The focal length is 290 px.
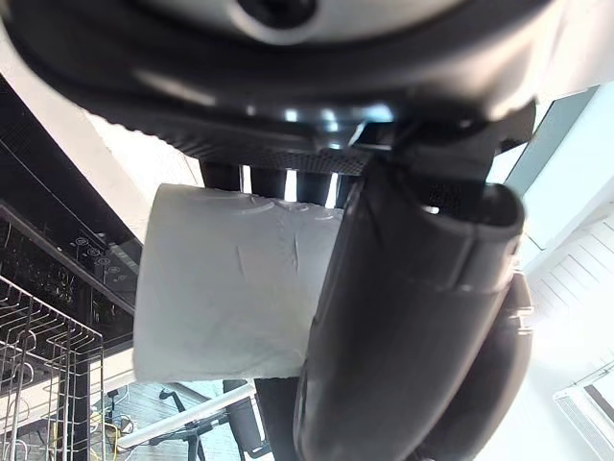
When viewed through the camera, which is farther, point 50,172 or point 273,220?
point 50,172

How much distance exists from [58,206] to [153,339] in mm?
389

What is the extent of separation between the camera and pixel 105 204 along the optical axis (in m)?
0.38

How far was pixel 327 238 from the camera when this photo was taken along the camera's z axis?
0.10 m

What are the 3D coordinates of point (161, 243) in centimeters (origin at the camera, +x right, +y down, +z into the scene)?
(-4.8, 0.1, 8.9)

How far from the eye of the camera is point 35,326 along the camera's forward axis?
50.8 centimetres

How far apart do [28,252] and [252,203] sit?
1.765 feet

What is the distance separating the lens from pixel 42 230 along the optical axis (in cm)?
36.7

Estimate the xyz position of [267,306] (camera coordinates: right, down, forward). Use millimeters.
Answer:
(-16, 21, 91)

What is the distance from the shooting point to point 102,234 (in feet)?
1.33

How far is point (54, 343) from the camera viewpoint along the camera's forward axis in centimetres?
54.4

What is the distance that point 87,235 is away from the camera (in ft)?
1.30

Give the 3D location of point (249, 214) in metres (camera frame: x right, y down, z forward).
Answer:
(-0.024, -0.009, 0.100)

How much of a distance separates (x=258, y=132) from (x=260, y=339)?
61 mm

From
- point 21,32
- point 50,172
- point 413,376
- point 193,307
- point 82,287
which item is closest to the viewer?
point 21,32

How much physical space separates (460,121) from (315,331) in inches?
2.34

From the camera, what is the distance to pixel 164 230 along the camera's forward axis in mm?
90

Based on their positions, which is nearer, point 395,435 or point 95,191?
point 395,435

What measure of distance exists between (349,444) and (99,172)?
40.0 cm

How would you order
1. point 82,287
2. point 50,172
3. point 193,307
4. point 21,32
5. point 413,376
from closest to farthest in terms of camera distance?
point 21,32 → point 413,376 → point 193,307 → point 50,172 → point 82,287

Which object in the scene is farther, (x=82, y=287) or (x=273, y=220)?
(x=82, y=287)

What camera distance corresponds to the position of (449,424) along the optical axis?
7.7 centimetres

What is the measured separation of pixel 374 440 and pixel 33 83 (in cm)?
38.9
